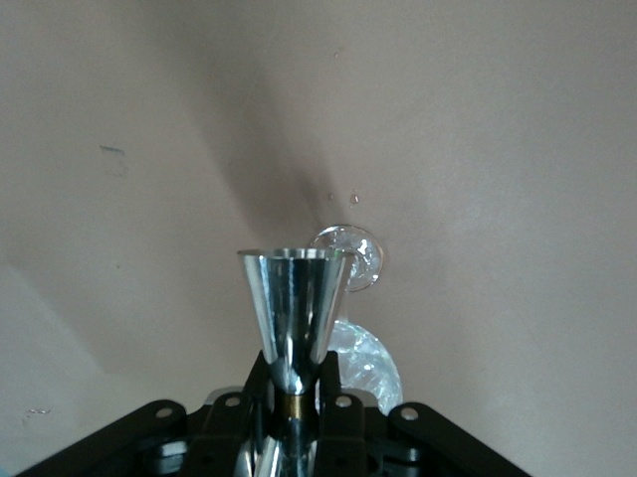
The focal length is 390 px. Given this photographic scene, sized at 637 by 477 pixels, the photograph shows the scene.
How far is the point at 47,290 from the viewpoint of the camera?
39.6 centimetres

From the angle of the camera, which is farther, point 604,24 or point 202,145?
point 202,145

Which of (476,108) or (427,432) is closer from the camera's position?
(427,432)

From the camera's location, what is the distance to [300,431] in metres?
0.133

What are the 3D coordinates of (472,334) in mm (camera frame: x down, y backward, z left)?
(89, -373, -146)

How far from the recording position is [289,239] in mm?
338

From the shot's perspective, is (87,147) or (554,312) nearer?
(87,147)

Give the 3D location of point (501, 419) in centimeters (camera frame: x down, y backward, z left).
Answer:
(20.2, -43.6, -20.4)

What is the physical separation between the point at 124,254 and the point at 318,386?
0.294 meters

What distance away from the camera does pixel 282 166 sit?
0.992 ft

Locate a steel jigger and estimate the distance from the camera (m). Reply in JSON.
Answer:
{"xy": [293, 308], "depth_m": 0.122}

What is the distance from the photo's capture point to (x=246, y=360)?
42.4 cm

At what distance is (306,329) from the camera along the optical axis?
0.410 ft

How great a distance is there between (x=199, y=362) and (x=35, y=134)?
0.271 metres

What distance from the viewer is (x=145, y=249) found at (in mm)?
358

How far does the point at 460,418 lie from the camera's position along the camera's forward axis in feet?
1.449

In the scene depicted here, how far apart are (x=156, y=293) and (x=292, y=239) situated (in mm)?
157

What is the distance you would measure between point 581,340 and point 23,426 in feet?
2.321
